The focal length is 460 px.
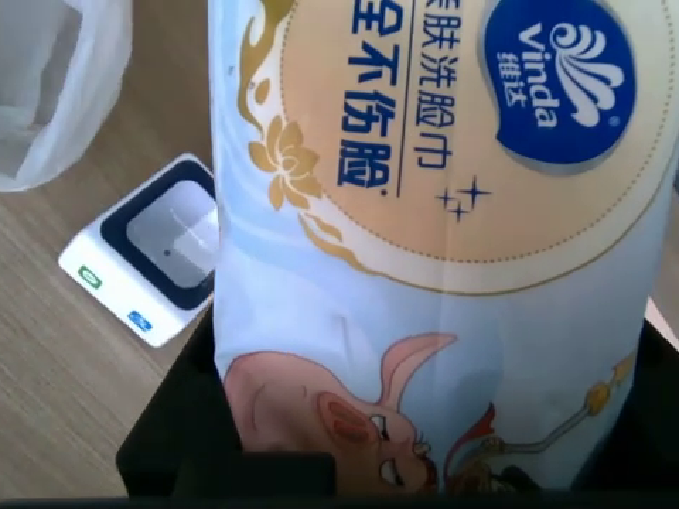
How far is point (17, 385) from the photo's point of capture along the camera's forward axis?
30.2 centimetres

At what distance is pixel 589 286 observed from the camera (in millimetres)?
65

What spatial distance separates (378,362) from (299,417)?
16 millimetres

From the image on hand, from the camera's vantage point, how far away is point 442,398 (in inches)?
2.67

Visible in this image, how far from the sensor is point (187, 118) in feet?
1.454

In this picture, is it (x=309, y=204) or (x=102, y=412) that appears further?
(x=102, y=412)

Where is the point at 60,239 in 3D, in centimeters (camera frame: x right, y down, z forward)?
(-20.1, -1.1, 34.2)

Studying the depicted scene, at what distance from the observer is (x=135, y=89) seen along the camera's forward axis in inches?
16.47

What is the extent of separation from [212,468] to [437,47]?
6.5 centimetres

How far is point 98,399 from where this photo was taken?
0.325 meters

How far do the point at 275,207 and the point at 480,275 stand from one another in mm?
30

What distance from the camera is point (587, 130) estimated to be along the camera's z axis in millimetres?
61

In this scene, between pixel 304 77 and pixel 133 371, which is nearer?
pixel 304 77

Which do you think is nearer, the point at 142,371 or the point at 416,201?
the point at 416,201

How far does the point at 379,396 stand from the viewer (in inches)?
2.71

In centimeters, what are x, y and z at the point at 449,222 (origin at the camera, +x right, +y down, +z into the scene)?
(1.5, -0.4, 6.2)

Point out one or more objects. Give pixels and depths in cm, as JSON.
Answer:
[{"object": "scanner", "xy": [163, 255], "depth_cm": 32.5}, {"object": "pack", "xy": [451, 242], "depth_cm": 6.3}]
